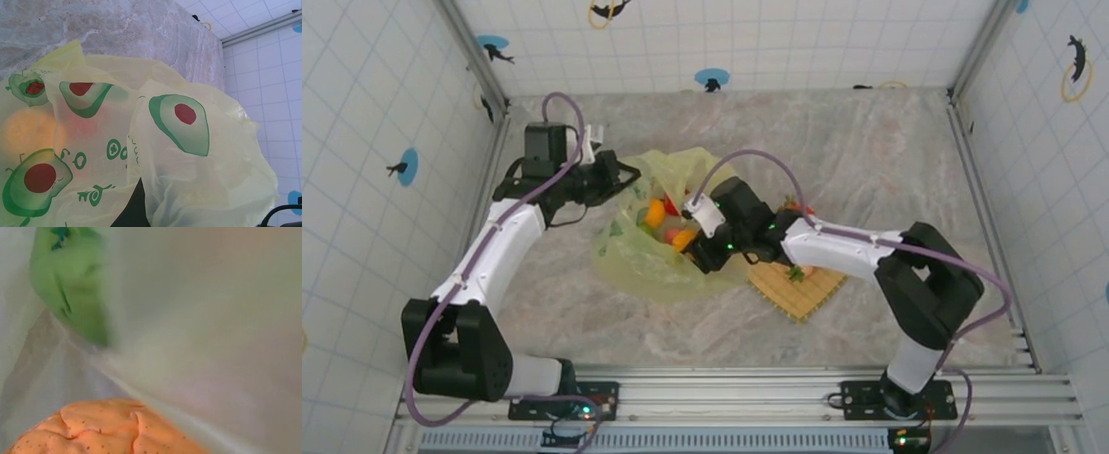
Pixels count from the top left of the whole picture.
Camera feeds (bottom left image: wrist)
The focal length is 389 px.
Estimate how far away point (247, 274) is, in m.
0.20
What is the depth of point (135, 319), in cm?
21.2
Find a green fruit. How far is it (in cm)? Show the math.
Position in the image: (69, 278)
Edge pixels: (29, 274), (101, 269)
Span in pixels = √((101 - 29)² + (274 - 269)²) = 72 px
Real span ≈ 3.1 cm
Distance from the camera = focal length · real span / span in pixels = 389 · 3.1 / 72 = 16.7 cm
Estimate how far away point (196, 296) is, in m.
0.21
